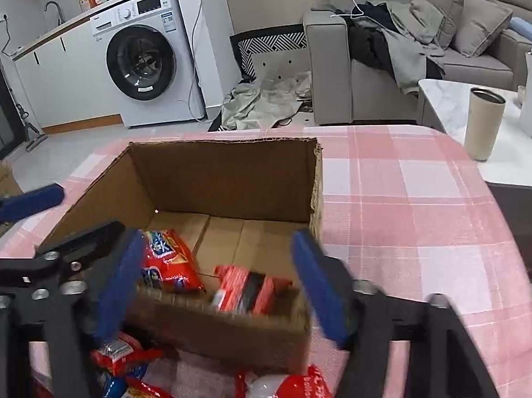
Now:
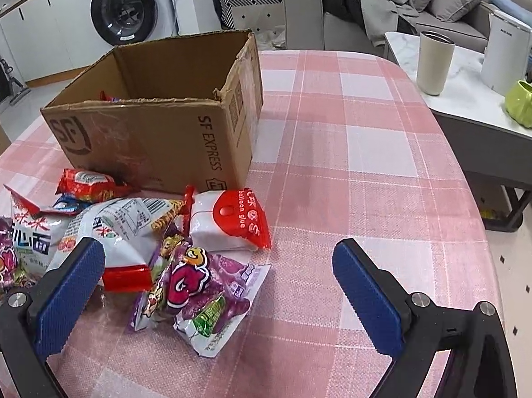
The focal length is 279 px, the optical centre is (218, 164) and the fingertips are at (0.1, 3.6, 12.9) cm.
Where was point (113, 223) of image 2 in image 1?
out of view
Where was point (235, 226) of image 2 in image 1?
out of view
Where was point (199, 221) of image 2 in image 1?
out of view
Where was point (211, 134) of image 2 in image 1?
[283, 345]
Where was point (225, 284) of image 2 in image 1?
out of view
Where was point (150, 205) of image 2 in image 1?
out of view
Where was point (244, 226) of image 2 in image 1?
out of view
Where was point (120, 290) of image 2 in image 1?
out of view
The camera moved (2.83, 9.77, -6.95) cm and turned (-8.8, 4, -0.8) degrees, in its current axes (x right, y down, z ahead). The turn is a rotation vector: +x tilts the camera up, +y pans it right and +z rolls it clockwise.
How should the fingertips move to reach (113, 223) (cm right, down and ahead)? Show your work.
Match in image 1: out of view, so can't triangulate
Depth by eye: about 16.7 cm
Right of the camera: about -6.7 cm
Down from the camera: about 3.7 cm
Offset = (right, down, depth) - fingertips = (-6.7, 3.7, 16.7) - (0.1, 3.6, 12.9) = (-6.8, 0.1, 3.8) cm
Between the fingers? no
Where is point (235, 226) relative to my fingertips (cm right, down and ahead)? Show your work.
Match in image 1: out of view, so can't triangulate
Depth by eye: about 20.6 cm
Right of the camera = (x - centre x) * depth / focal length = (235 - 218) * 20.6 / 279 = 1.3 cm
Down from the camera = (y - centre y) * depth / focal length = (226 - 164) * 20.6 / 279 = 4.6 cm
Offset = (right, down, depth) - fingertips = (1.3, 4.6, 20.6) - (0.1, 3.6, 12.9) = (1.2, 1.0, 7.7) cm
Between the fingers? no
